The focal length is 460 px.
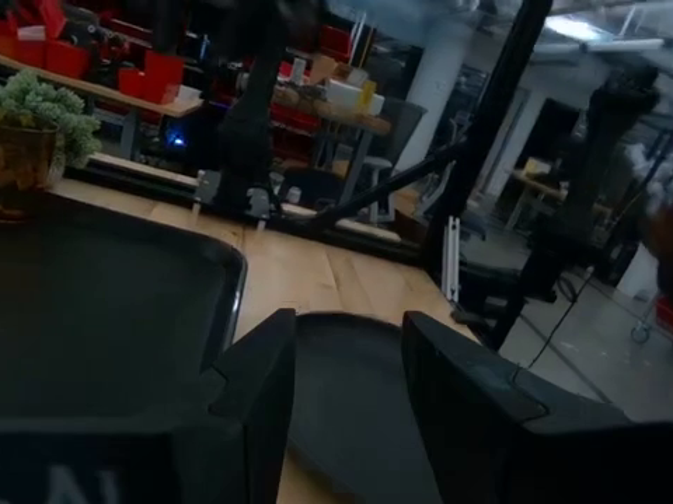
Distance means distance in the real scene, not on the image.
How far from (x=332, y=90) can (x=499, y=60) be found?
1.942 m

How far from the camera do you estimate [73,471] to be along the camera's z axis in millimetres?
34

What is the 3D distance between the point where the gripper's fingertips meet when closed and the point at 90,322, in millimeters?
351

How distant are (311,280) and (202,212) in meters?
0.239

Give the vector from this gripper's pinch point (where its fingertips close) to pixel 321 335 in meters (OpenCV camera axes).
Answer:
(-0.020, 0.065, 0.356)

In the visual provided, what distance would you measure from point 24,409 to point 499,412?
1.041 feet

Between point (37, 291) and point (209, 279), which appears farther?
point (209, 279)

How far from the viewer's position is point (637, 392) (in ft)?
9.483

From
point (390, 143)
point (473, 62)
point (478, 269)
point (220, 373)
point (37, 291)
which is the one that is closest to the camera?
point (220, 373)

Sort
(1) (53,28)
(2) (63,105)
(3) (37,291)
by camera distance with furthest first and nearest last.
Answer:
(1) (53,28)
(2) (63,105)
(3) (37,291)

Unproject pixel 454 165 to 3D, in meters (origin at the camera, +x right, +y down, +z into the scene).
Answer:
(0.200, -0.146, 0.782)

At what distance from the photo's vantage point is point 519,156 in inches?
200.15

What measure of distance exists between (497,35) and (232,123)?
5092 millimetres

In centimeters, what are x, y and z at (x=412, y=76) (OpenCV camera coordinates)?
(82.9, -192.2, 501.5)

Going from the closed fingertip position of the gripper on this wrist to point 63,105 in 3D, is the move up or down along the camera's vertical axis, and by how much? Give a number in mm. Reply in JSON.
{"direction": "up", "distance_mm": 214}

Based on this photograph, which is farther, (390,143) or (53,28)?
(390,143)

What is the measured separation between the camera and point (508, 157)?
509.8 cm

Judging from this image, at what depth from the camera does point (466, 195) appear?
0.795m

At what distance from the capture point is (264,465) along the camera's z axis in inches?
2.70

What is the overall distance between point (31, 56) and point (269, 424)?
8.896 feet

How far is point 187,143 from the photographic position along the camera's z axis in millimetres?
2937

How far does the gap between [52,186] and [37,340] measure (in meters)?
0.370

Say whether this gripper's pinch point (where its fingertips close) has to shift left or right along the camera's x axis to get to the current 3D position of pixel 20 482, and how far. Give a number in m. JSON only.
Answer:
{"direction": "left", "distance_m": 0.029}

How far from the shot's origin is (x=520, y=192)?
15.586 ft

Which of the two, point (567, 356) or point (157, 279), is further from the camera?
point (567, 356)

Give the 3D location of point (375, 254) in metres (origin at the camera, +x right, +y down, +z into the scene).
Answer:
(0.068, 0.004, 0.824)

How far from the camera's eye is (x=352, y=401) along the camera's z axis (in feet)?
1.305
